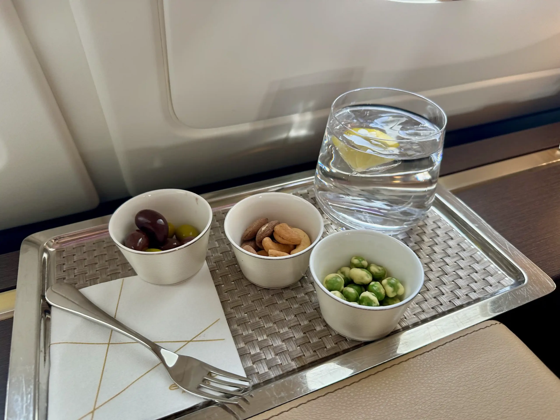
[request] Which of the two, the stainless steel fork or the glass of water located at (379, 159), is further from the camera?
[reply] glass of water
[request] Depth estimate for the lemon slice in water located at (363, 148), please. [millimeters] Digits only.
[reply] 375
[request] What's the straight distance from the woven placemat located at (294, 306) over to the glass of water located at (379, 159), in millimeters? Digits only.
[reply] 115
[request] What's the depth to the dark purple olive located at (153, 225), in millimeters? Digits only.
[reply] 361
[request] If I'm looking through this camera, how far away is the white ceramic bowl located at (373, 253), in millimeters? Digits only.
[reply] 366
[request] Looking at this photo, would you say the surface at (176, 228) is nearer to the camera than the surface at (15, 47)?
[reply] No
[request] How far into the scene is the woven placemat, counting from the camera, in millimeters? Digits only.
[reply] 362
